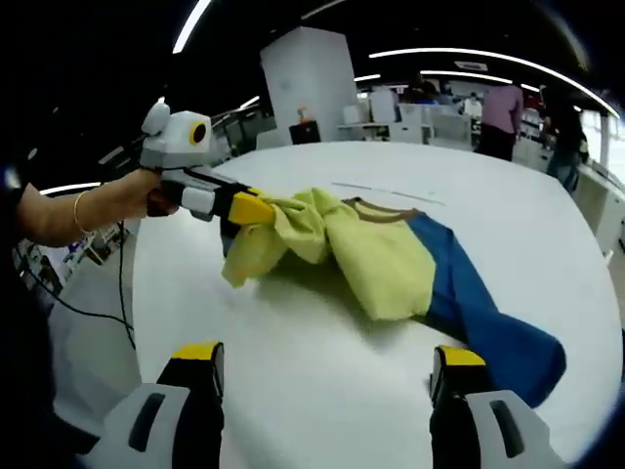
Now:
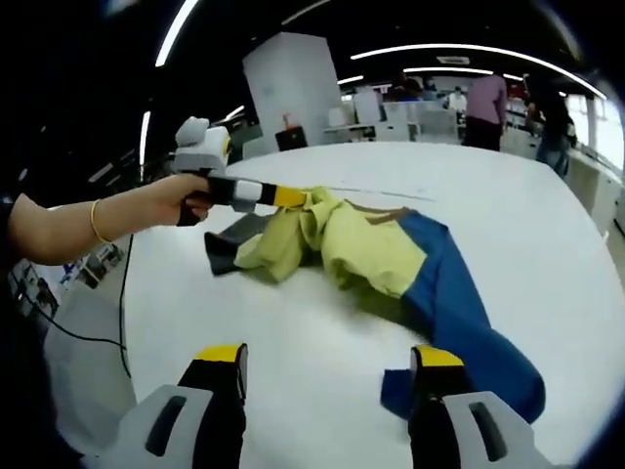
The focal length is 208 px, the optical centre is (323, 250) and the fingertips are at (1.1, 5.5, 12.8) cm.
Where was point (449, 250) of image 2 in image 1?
[456, 253]
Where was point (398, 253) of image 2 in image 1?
[407, 250]
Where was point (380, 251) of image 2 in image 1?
[388, 252]
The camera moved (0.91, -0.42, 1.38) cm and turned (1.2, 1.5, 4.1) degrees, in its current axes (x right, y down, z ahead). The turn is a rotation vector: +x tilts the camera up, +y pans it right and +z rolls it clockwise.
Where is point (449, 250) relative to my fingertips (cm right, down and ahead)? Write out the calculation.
Same point in image 1: (456, 253)
Lens distortion: too large to triangulate
Depth by eye ≈ 22.3 cm
Right of the camera ≈ 15.5 cm
Down from the camera ≈ 0.0 cm
From the fingertips = (right, down, depth) - fingertips = (15.5, 0.0, 22.3) - (1.1, 5.5, 12.8) = (14.4, -5.5, 9.5) cm
Would the fingertips close on that exact spot? no
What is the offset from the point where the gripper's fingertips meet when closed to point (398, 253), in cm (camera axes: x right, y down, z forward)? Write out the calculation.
Same point in image 1: (407, 250)
Lens distortion: small
Without the rotation = (407, 250) rotated by (-1.2, -1.5, -4.1) degrees = (401, 249)
Parallax in y = 249 - 253 = -4 px, too small to triangulate
Depth by eye ≈ 22.2 cm
Right of the camera ≈ 8.4 cm
Down from the camera ≈ 0.3 cm
From the fingertips = (right, down, depth) - fingertips = (8.4, 0.3, 22.2) - (1.1, 5.5, 12.8) = (7.3, -5.2, 9.4) cm
Would the fingertips close on that exact spot? no
